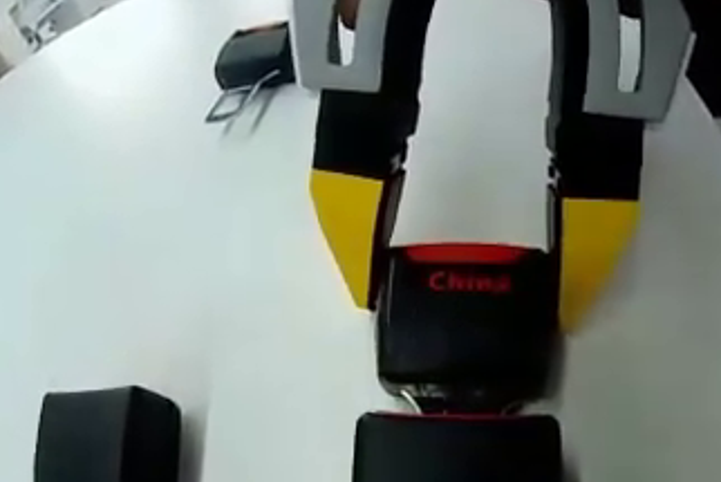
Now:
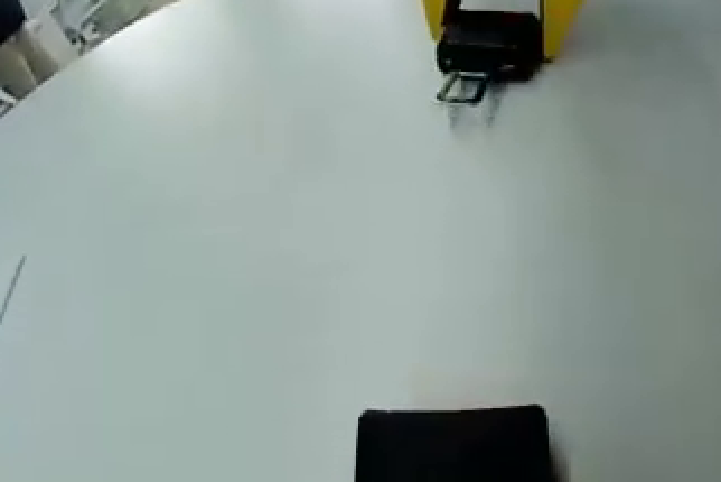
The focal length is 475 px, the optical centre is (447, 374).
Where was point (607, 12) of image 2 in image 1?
out of view
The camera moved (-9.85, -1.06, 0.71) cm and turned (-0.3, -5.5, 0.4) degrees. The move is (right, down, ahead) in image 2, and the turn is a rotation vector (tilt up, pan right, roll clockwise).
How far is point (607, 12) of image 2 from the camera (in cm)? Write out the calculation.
Match in image 1: out of view, so can't triangulate
Depth by eye ≈ 23.7 cm
